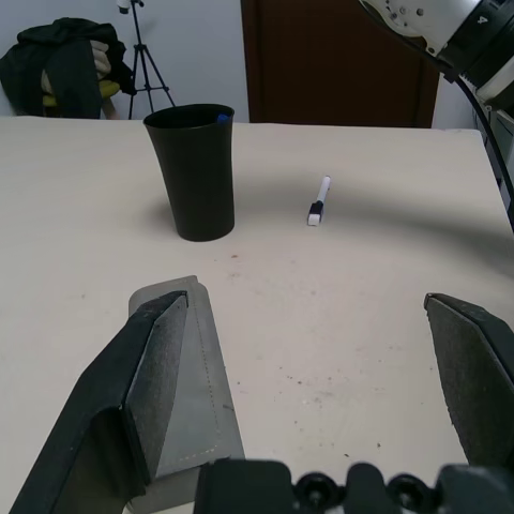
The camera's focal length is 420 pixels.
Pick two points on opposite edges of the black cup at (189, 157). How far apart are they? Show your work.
True span: about 13.0 cm
Edges: (189, 105), (189, 239)
Span in pixels = 239 - 105 = 134 px
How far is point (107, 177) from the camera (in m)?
0.57
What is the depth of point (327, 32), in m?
1.88
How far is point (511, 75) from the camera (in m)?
0.28
